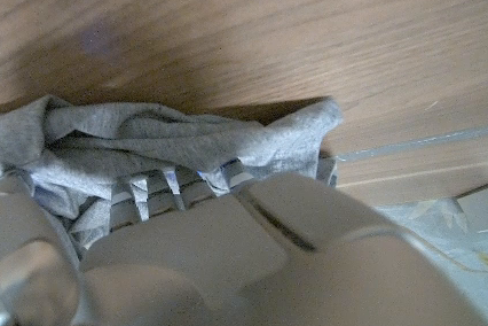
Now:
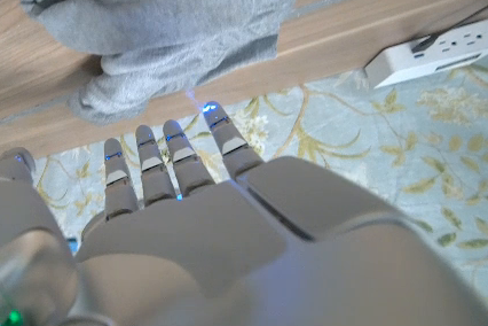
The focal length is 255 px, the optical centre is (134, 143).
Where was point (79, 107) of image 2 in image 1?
hidden
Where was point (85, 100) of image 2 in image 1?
hidden
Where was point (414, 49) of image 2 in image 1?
out of view
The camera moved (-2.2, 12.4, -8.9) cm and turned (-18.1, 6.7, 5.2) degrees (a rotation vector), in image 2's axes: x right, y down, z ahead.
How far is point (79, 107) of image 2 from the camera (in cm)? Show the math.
Same point in image 1: hidden, so can't triangulate
Depth: about 42.0 cm
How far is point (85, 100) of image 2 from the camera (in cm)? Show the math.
Same point in image 1: hidden, so can't triangulate
Depth: about 39.6 cm
